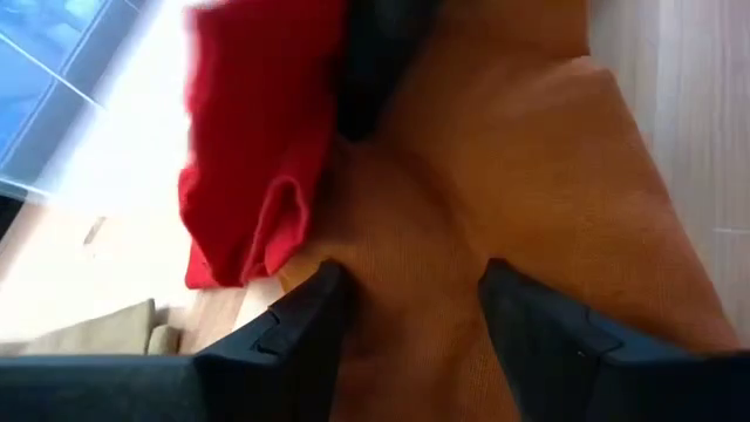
Q: How far do I need to slide sideways to line up with the rust-orange towel at pixel <516, 199>, in centimeters? Use a full sentence.
A: The TCP must translate sideways to align with the rust-orange towel at pixel <516, 199>, by 2.9 centimetres right.
Q: To have my jaws aim straight at the rust-orange towel at pixel <516, 199>, which way in my camera view: up or down? Use a full sentence.
A: To face the rust-orange towel at pixel <516, 199> head-on, the arm should shift in its camera frame up.
Q: Estimate how far from the lens the rust-orange towel at pixel <516, 199> is. (Unit: centimeters) Use a full sentence.
A: The rust-orange towel at pixel <516, 199> lies at roughly 10.9 centimetres from the camera.
